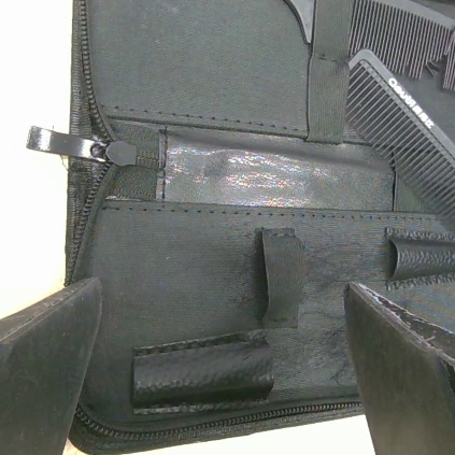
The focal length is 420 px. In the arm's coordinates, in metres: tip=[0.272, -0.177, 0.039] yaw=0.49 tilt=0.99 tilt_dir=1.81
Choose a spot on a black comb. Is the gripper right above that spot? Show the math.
Black comb: pixel (410, 36)
Going straight down, the gripper lands at: (205, 293)
Offset right in the image ~ 0.102 m
Offset up in the image ~ 0.125 m
Image right, in the arm's axes = (cos(yaw), sin(yaw)) = (cos(0.49), sin(0.49)) = (0.882, 0.471)
Image up, in the arm's axes = (-sin(yaw), cos(yaw)) = (-0.471, 0.882)
Move = offset right * image right + offset up * image up = 0.102 * (0.882, 0.471) + 0.125 * (-0.471, 0.882) = (0.031, 0.158) m
New position = tip + move = (0.272, -0.177) + (0.031, 0.158) = (0.303, -0.019) m
Distance to move = sqrt(0.031**2 + 0.158**2) = 0.161 m
Lined up (within 0.02 m)? 0.161 >= 0.02, so no
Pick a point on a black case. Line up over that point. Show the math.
Black case: pixel (226, 242)
Going straight down, the gripper lands at: (205, 293)
Offset right in the image ~ 0.009 m
Offset up in the image ~ 0.020 m
Image right, in the arm's axes = (cos(yaw), sin(yaw)) = (cos(0.49), sin(0.49)) = (0.882, 0.471)
Image up, in the arm's axes = (-sin(yaw), cos(yaw)) = (-0.471, 0.882)
Move = offset right * image right + offset up * image up = 0.009 * (0.882, 0.471) + 0.020 * (-0.471, 0.882) = (-0.001, 0.022) m
New position = tip + move = (0.272, -0.177) + (-0.001, 0.022) = (0.271, -0.155) m
Distance to move = sqrt((-0.001)**2 + 0.022**2) = 0.022 m
Lined up to begin with (within 0.02 m)? 0.022 >= 0.02, so no
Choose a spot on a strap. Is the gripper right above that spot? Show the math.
Strap: pixel (328, 68)
Going straight down, the gripper lands at: (205, 293)
Offset right in the image ~ 0.056 m
Offset up in the image ~ 0.101 m
Image right, in the arm's axes = (cos(yaw), sin(yaw)) = (cos(0.49), sin(0.49)) = (0.882, 0.471)
Image up, in the arm's axes = (-sin(yaw), cos(yaw)) = (-0.471, 0.882)
Move = offset right * image right + offset up * image up = 0.056 * (0.882, 0.471) + 0.101 * (-0.471, 0.882) = (0.002, 0.115) m
New position = tip + move = (0.272, -0.177) + (0.002, 0.115) = (0.274, -0.062) m
Distance to move = sqrt(0.002**2 + 0.115**2) = 0.115 m
Lined up (within 0.02 m)? 0.115 >= 0.02, so no
